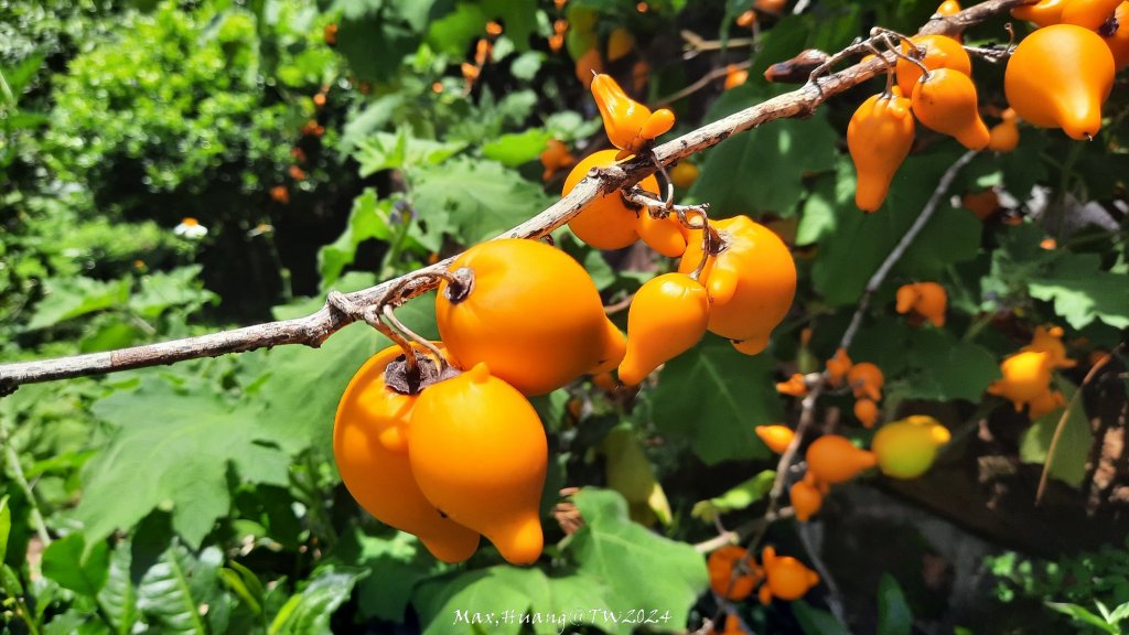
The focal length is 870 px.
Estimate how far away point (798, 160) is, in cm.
48.2
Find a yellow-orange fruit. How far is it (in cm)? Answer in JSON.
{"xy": [482, 459], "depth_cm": 23.2}
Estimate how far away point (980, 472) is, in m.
0.614
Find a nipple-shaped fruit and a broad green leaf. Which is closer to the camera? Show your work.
Nipple-shaped fruit: at (389, 461), depth ≈ 25.4 cm
Broad green leaf: at (175, 456), depth ≈ 49.0 cm
Depths: 25.4 < 49.0
Closer: nipple-shaped fruit
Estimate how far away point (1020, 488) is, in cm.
58.3
